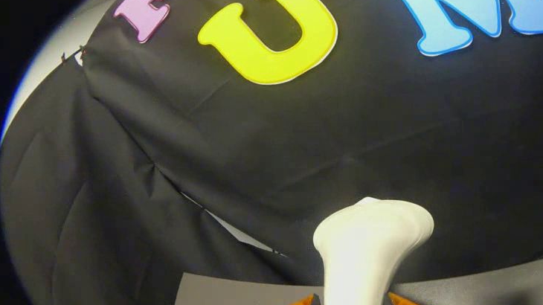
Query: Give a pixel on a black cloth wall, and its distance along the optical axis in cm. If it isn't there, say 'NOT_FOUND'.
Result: (387, 134), 53 centimeters
